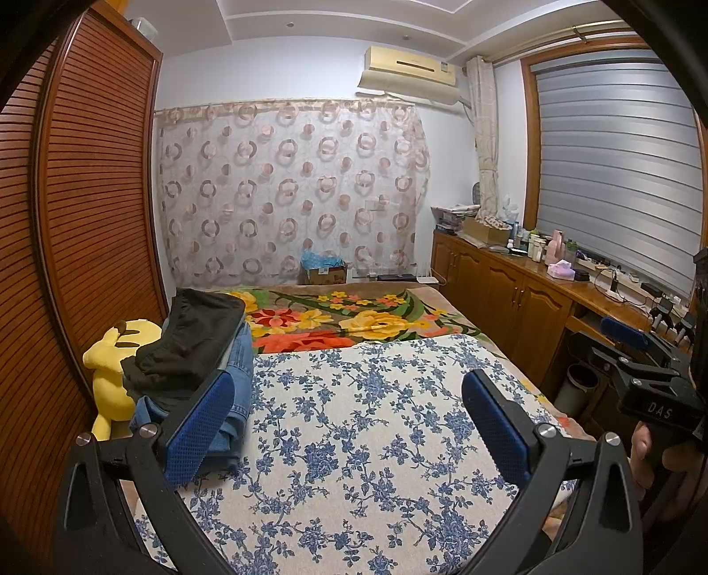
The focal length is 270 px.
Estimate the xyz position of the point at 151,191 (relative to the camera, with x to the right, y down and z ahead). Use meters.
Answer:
(-0.943, -0.511, 0.992)

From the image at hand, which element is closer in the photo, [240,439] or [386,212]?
[240,439]

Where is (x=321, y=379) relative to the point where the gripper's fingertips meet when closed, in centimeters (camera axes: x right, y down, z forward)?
(-4.7, 11.3, 35.1)

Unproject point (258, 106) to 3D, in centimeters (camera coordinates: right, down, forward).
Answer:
(-68.4, -146.8, 164.0)

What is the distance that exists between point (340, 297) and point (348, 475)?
3.945ft

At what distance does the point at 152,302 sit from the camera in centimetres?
107.1

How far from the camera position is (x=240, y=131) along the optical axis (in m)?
1.690

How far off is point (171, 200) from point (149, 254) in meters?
1.031

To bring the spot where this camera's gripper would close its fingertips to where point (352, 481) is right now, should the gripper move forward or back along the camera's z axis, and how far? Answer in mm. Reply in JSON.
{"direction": "forward", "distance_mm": 164}

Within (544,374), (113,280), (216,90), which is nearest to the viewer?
(113,280)

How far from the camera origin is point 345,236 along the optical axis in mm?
2177

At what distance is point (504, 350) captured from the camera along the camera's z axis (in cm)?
154.0

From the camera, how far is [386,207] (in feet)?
6.994

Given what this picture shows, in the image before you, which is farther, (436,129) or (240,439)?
(436,129)

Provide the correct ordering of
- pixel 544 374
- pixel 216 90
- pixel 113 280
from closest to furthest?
pixel 113 280 < pixel 544 374 < pixel 216 90

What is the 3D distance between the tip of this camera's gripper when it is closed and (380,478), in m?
0.263

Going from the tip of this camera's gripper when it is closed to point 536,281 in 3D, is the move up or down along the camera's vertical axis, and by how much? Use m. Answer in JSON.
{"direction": "up", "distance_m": 0.127}

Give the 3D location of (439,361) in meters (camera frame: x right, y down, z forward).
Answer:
(0.188, 0.130, 0.532)

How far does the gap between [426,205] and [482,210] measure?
0.490 m

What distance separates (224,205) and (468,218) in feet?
6.188

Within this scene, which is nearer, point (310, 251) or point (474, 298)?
point (474, 298)

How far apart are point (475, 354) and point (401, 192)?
6.047 feet

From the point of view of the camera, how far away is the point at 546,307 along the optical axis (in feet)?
3.925

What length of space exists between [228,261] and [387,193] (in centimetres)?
140.1

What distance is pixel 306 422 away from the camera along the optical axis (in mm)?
388

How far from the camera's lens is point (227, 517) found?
224 mm

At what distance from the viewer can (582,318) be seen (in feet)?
3.238
